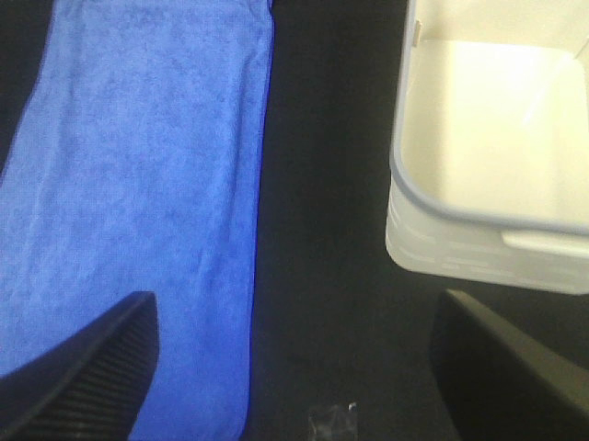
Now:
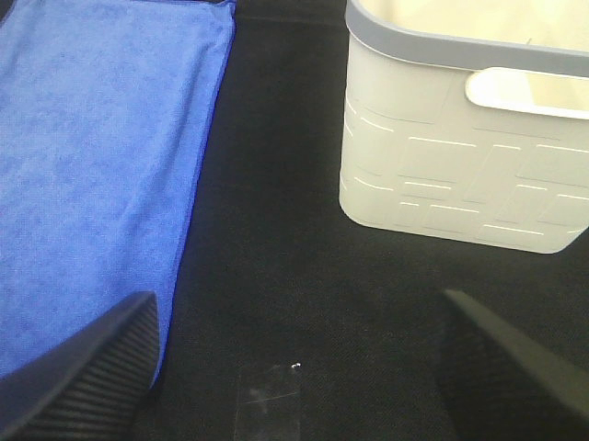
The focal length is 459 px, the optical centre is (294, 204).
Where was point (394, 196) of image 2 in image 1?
[435, 262]
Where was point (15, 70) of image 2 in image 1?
[74, 107]
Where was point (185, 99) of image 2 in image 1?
[235, 130]
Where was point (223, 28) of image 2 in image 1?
[262, 30]
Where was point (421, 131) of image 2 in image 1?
[460, 245]
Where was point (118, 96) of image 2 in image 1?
[173, 131]
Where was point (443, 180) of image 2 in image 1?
[480, 262]
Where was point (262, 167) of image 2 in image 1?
[313, 207]
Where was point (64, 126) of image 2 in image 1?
[132, 172]
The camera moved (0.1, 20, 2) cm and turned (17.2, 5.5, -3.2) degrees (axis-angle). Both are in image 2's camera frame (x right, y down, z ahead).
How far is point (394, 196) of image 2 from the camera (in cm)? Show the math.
Same point in image 1: (435, 262)
Lens distortion: small
Without the rotation = (435, 262) rotated by (-17.2, -5.5, 3.2) degrees = (390, 416)
Parallax in y = 416 - 196 = 220 px
Pixels from centre = 416 - 204 = 212 px
Depth = (focal length * move down - pixels from centre * move ahead) / parallax = (459 * 20 - 212 * 2) / 220 = (9180 - 424) / 220 = 8756 / 220 = 39.8 cm
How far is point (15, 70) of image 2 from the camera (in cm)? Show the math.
Same point in image 1: (74, 107)
Lens distortion: small
Without the rotation = (74, 107) rotated by (-17.2, -5.5, 3.2) degrees = (25, 231)
Parallax in y = 231 - 70 = 161 px
Pixels from centre = 231 - 204 = 27 px
Depth = (focal length * move down - pixels from centre * move ahead) / parallax = (459 * 20 - 27 * 2) / 161 = (9180 - 54) / 161 = 9126 / 161 = 56.7 cm
